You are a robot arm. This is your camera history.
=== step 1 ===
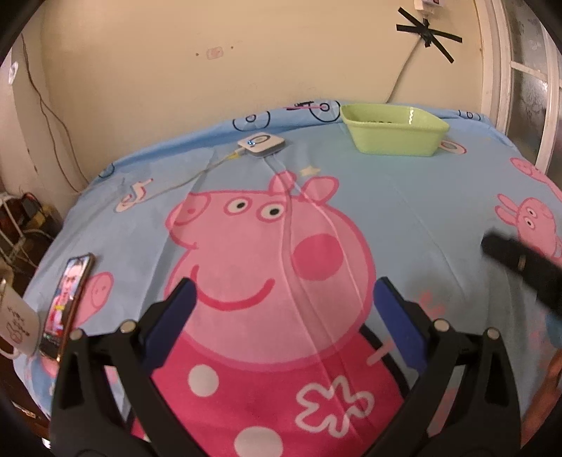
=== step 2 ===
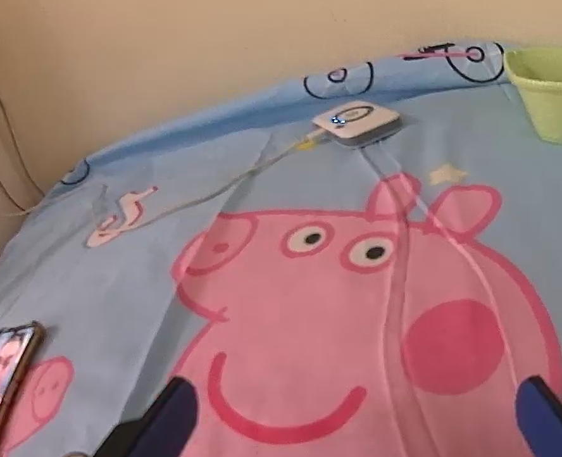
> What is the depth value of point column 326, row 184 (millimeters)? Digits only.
286
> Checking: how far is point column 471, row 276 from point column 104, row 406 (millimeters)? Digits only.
199
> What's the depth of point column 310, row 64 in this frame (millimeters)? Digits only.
450
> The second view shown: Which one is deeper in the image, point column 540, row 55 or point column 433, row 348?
point column 540, row 55
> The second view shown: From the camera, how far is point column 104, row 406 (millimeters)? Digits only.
179
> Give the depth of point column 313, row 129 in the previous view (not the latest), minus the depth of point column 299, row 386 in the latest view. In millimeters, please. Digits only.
246
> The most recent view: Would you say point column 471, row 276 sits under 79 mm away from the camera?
No.
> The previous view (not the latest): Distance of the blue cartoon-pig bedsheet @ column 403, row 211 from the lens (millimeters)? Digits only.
193
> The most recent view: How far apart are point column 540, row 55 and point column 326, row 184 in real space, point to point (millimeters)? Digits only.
279
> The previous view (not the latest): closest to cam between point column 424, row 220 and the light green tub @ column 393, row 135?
point column 424, row 220
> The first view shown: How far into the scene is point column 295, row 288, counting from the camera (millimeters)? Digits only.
152
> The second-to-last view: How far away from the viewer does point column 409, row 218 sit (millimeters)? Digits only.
184
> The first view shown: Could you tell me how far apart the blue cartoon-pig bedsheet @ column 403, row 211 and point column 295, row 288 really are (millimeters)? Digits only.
133
